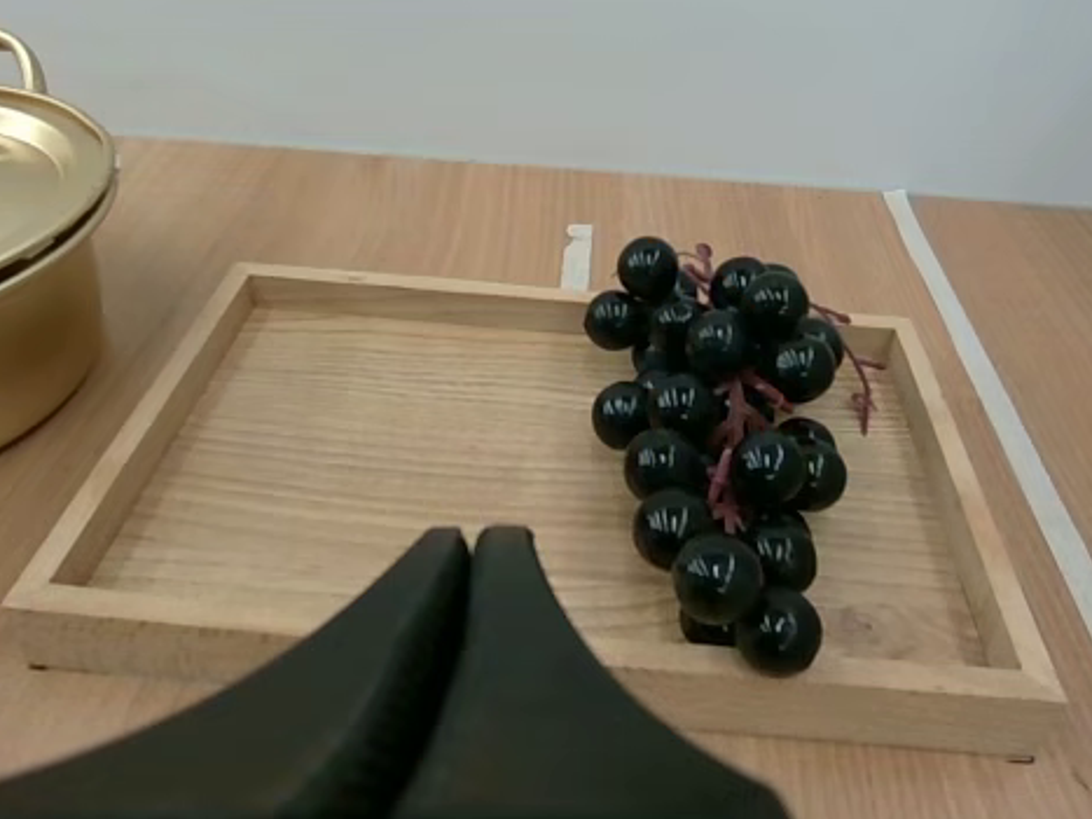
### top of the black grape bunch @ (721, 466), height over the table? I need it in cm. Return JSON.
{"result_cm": 6.4}

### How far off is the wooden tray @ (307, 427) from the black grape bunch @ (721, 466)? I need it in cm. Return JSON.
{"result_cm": 14.0}

